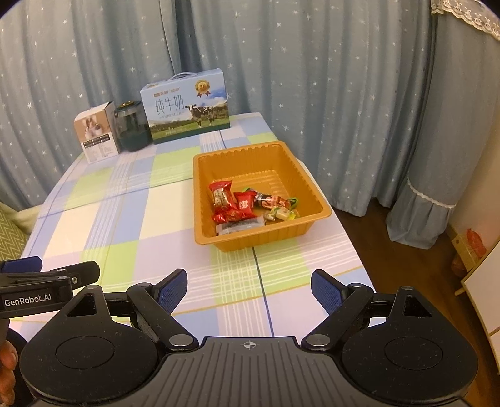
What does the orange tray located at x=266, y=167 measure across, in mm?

217 mm

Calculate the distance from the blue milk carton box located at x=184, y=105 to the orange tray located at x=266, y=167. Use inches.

14.7 in

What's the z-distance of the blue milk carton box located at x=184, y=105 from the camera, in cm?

68.2 cm

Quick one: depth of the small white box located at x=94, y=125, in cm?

62.8 cm

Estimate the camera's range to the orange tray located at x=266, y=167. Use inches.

21.9 in

